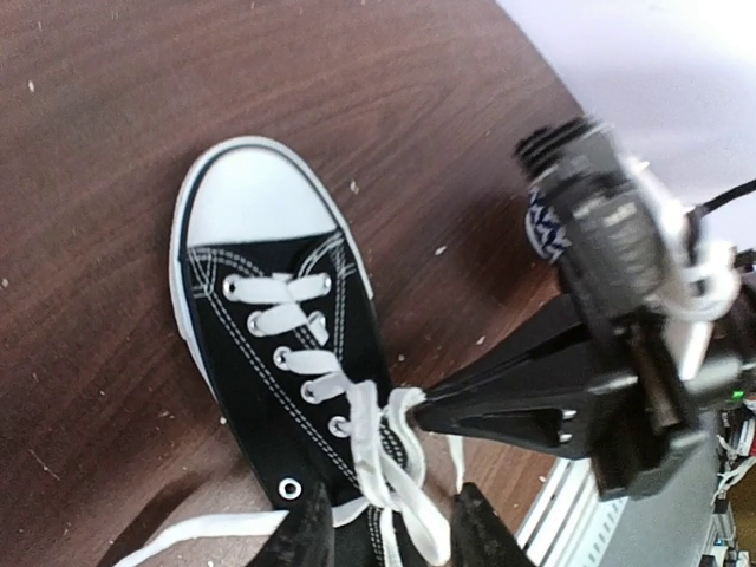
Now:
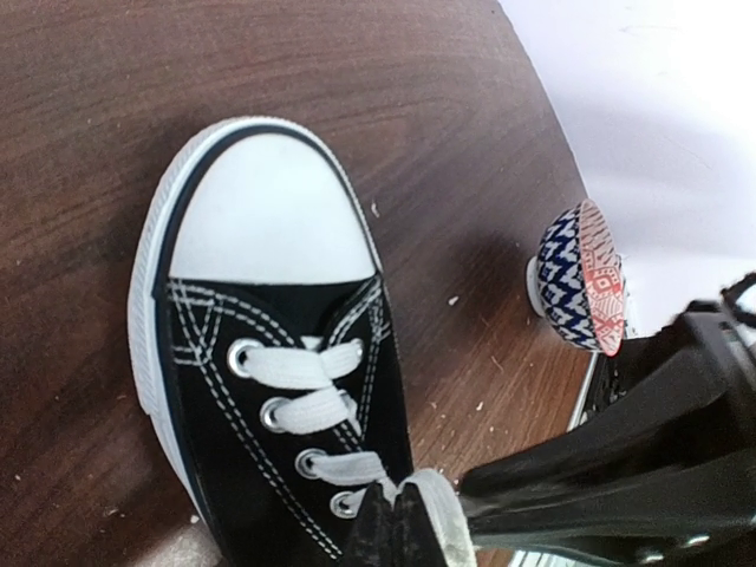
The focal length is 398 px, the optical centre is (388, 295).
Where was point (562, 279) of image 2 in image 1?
[545, 218]
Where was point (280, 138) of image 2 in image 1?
[248, 151]
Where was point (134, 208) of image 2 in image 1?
[169, 215]
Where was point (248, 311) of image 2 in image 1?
[232, 258]
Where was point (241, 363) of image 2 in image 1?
[231, 291]
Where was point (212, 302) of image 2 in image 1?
[210, 256]
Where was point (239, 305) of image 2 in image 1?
[225, 255]
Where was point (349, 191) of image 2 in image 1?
[308, 177]
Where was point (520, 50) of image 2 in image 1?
[506, 19]
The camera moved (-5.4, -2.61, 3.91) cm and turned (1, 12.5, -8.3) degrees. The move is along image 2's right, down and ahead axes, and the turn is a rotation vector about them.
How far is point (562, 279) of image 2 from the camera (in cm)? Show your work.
In image 1: (545, 218)
Lens distortion: too large to triangulate
Depth ≈ 23.6 cm
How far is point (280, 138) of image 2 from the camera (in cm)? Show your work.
In image 1: (248, 151)
Lens distortion: too large to triangulate
Depth ≈ 10.5 cm
